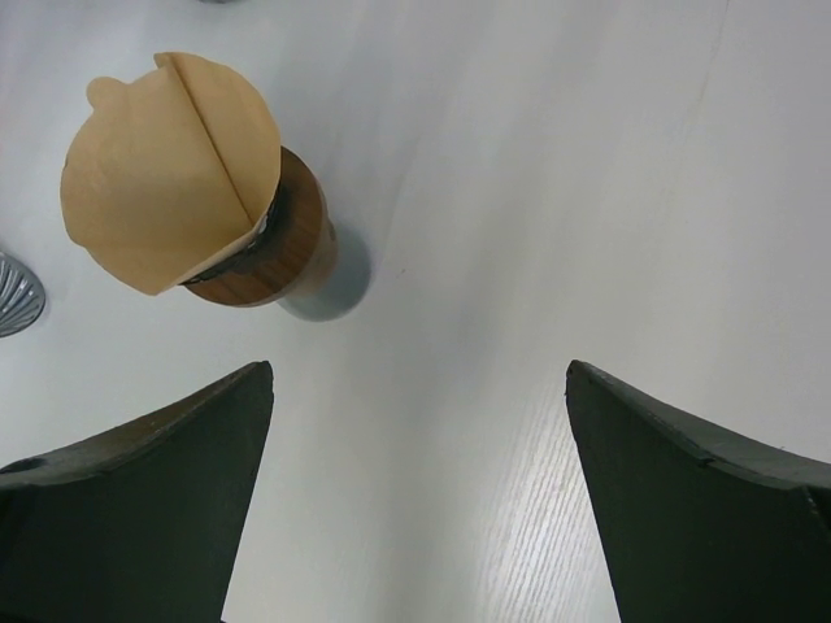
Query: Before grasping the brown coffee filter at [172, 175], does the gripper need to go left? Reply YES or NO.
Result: YES.
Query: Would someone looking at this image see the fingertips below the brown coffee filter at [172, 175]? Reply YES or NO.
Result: YES.
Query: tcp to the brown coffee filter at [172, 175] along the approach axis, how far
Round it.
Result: 0.14 m.
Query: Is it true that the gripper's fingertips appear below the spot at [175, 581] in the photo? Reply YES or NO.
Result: NO.
